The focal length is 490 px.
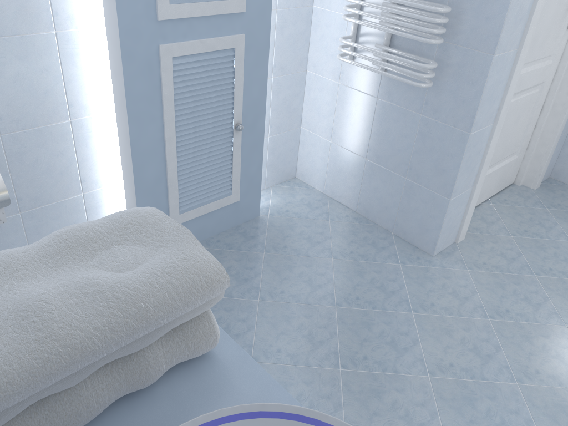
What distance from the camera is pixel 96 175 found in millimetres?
2099

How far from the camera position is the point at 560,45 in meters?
2.68

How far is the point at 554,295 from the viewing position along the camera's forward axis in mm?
2290

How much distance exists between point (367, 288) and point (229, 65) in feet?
3.76

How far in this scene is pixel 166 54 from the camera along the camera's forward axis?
1.84 meters

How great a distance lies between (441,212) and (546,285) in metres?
0.61

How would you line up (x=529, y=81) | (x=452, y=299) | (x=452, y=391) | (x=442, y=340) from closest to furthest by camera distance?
1. (x=452, y=391)
2. (x=442, y=340)
3. (x=452, y=299)
4. (x=529, y=81)

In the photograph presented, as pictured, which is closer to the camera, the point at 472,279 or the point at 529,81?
the point at 472,279

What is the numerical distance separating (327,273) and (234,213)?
575mm

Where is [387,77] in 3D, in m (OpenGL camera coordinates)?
(0.49, 0.64, -2.33)

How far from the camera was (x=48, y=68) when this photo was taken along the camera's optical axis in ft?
5.82

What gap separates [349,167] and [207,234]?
0.86 meters

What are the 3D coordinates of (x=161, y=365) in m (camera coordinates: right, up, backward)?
(-0.15, -0.19, -0.61)

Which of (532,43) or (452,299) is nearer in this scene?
(452,299)

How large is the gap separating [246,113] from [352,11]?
65 cm

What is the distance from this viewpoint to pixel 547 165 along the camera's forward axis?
3.09 metres

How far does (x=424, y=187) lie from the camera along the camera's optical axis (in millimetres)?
2377

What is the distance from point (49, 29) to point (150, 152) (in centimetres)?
56

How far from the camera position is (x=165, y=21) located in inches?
70.3

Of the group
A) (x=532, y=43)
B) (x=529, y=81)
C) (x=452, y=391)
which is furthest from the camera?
(x=529, y=81)

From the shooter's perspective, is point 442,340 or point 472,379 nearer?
point 472,379

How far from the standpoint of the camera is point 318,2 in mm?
2485

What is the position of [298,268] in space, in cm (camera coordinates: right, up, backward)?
(7, -26, -231)
